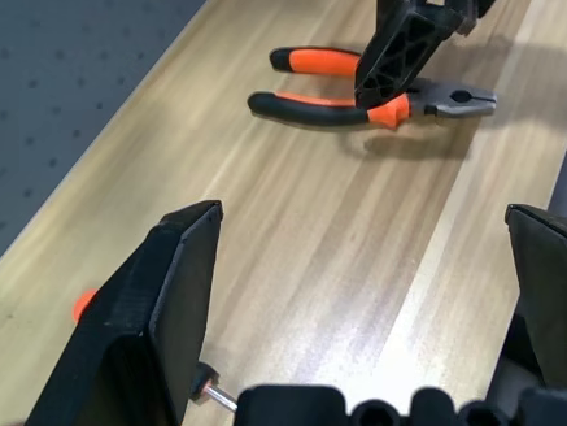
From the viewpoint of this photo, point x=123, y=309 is 3.4 inches away.
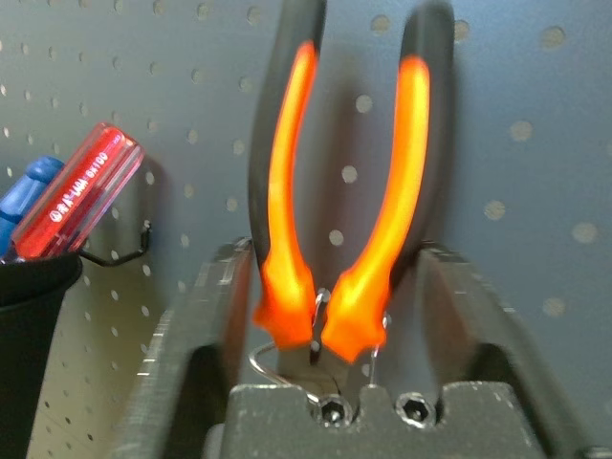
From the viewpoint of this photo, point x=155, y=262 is 7.7 inches away.
